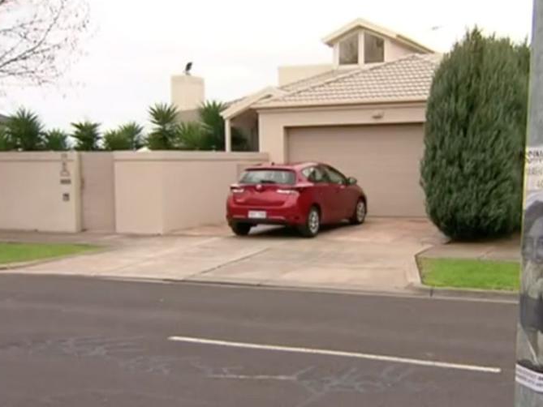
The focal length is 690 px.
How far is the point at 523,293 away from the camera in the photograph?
209cm

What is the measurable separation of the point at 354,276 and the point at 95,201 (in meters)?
9.72

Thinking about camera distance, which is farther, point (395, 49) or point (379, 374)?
point (395, 49)

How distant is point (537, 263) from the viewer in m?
2.01

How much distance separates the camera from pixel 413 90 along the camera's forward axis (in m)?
19.8

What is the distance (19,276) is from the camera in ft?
41.4

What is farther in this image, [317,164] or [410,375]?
[317,164]

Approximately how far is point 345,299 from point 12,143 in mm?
15414

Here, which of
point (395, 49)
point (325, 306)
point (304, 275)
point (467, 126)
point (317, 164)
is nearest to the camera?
point (325, 306)

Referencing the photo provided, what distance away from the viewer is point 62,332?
7977 millimetres

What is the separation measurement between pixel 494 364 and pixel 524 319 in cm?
458

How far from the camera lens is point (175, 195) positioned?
1824 centimetres

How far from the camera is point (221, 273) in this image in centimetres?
1210

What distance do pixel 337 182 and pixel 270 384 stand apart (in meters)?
11.9

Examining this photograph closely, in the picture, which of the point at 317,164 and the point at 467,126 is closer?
the point at 467,126

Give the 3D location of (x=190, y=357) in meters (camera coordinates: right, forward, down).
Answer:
(-0.78, 6.81, 1.49)

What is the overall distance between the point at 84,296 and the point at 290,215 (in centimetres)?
633

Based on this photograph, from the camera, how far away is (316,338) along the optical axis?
7.45 meters

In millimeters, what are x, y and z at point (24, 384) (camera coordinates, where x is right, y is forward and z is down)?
(-2072, 6009, 1527)

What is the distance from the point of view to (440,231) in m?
15.9

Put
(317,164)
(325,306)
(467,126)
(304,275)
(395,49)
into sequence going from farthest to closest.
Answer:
(395,49), (317,164), (467,126), (304,275), (325,306)

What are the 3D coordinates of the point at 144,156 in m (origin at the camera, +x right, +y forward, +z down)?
(-3.18, 17.78, -1.20)

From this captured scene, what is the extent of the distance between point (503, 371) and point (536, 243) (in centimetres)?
452
